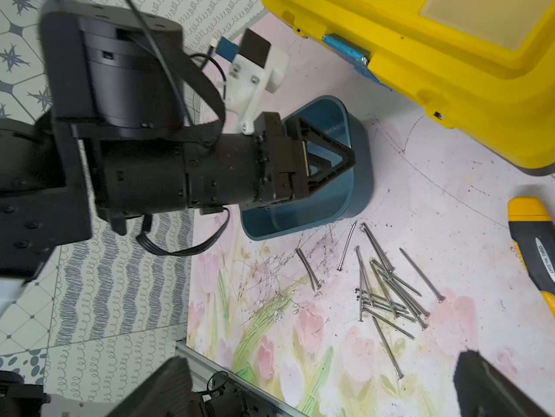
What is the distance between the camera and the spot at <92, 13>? 16.9 cm.
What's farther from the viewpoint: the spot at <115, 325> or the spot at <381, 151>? The spot at <115, 325>.
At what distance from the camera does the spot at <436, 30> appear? 16.4 cm.
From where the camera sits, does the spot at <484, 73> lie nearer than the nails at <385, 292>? Yes.
